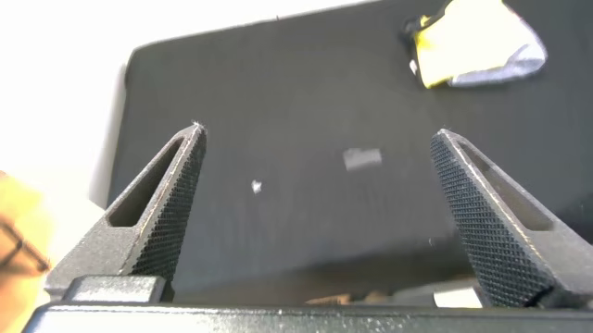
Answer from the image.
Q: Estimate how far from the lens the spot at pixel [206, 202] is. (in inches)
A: 19 inches
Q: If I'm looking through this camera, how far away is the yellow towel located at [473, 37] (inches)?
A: 21 inches
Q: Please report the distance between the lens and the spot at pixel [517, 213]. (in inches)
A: 3 inches
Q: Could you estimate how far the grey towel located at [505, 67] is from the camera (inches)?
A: 20 inches
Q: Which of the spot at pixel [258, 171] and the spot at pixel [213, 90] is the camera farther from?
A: the spot at pixel [213, 90]
